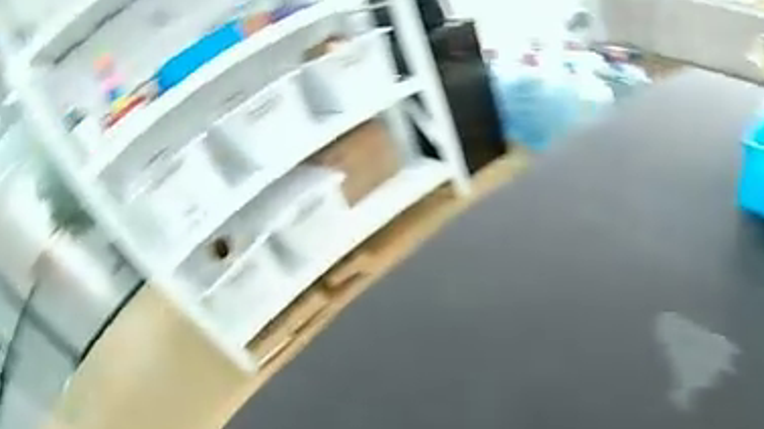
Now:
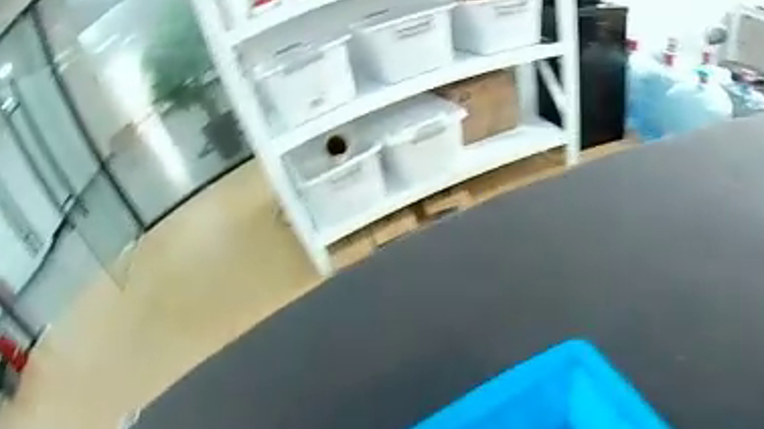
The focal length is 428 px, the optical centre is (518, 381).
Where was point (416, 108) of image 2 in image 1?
[293, 183]
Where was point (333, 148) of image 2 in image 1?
[220, 251]
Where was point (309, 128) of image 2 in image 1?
[191, 238]
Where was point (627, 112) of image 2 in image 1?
[504, 125]
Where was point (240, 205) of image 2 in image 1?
[161, 315]
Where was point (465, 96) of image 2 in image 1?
[337, 156]
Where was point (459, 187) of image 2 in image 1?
[357, 250]
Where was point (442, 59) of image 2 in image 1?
[303, 128]
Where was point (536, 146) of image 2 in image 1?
[422, 189]
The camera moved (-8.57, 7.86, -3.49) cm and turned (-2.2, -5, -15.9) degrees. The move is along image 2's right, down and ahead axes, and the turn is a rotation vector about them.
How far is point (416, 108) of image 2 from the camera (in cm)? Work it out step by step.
Match in image 1: (293, 183)
Lens distortion: too large to triangulate
Estimated depth ≈ 129.7 cm
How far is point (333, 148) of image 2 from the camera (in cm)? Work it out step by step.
Match in image 1: (220, 251)
Lens distortion: too large to triangulate
Estimated depth ≈ 111.4 cm
